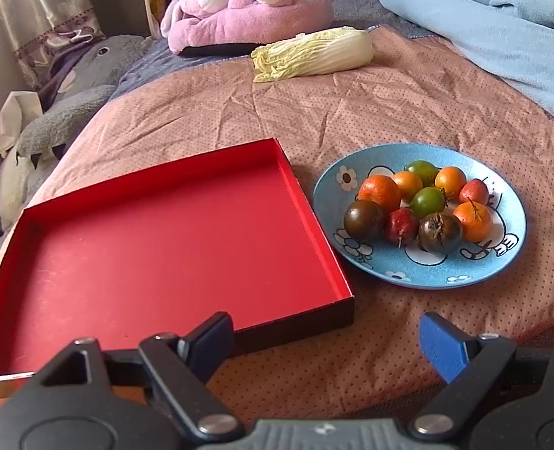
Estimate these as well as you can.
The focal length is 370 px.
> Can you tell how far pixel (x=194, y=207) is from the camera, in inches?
15.4 in
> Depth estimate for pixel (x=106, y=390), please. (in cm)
7.2 cm
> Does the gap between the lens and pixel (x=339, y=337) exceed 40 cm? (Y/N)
N
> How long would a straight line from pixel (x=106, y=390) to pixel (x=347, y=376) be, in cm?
21.1 cm
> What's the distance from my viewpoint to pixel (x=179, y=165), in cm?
41.1 cm
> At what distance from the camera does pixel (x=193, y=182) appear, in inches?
16.7 in
